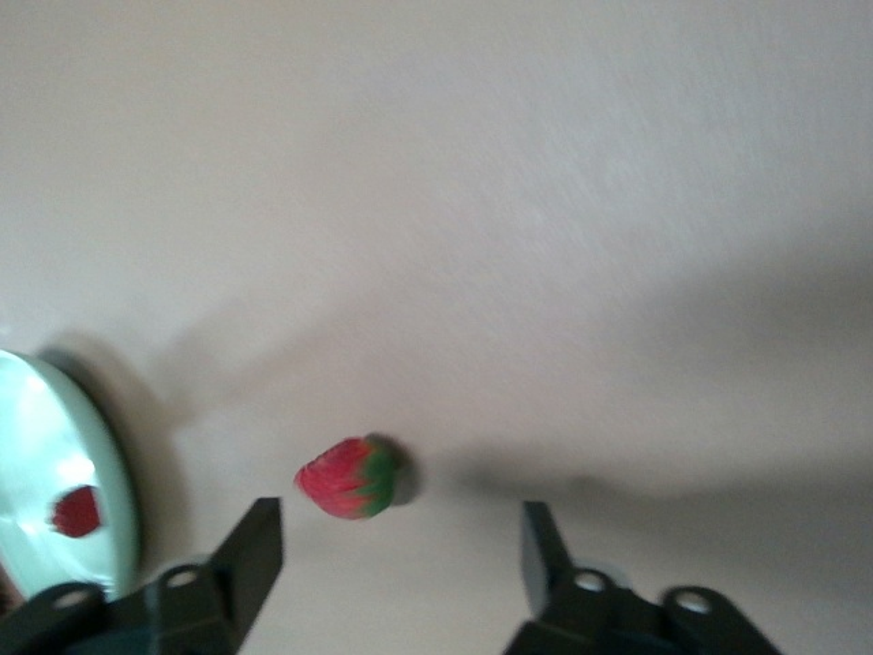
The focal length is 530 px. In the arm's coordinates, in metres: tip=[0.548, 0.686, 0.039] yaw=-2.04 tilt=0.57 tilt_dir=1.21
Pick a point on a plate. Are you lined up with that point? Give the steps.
Plate: pixel (59, 449)
Where the gripper would land: (467, 473)
Offset right in the image: about -0.316 m
Offset up in the image: about -0.054 m (measured parallel to the ground, though from here the point appears above the landing spot)
Image right, in the arm's axes = (cos(yaw), sin(yaw)) = (cos(-2.04), sin(-2.04)) = (-0.452, -0.892)
Image up, in the arm's axes = (-sin(yaw), cos(yaw)) = (0.892, -0.452)
Move = offset right * image right + offset up * image up = -0.316 * (-0.452, -0.892) + (-0.054) * (0.892, -0.452) = (0.095, 0.306) m
New position = tip + move = (0.548, 0.686) + (0.095, 0.306) = (0.643, 0.992) m
Distance to move = sqrt(0.095^2 + 0.306^2) = 0.320 m
Lined up (within 0.02 m)? 0.320 >= 0.02, so no
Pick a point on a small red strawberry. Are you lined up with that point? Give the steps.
Small red strawberry: pixel (74, 515)
Where the gripper would land: (467, 473)
Offset right in the image: about -0.260 m
Offset up in the image: about -0.078 m
Image right, in the arm's axes = (cos(yaw), sin(yaw)) = (cos(-2.04), sin(-2.04)) = (-0.452, -0.892)
Image up, in the arm's axes = (-sin(yaw), cos(yaw)) = (0.892, -0.452)
Move = offset right * image right + offset up * image up = -0.260 * (-0.452, -0.892) + (-0.078) * (0.892, -0.452) = (0.048, 0.267) m
New position = tip + move = (0.548, 0.686) + (0.048, 0.267) = (0.596, 0.953) m
Distance to move = sqrt(0.048^2 + 0.267^2) = 0.271 m
Lined up (within 0.02 m)? 0.271 >= 0.02, so no
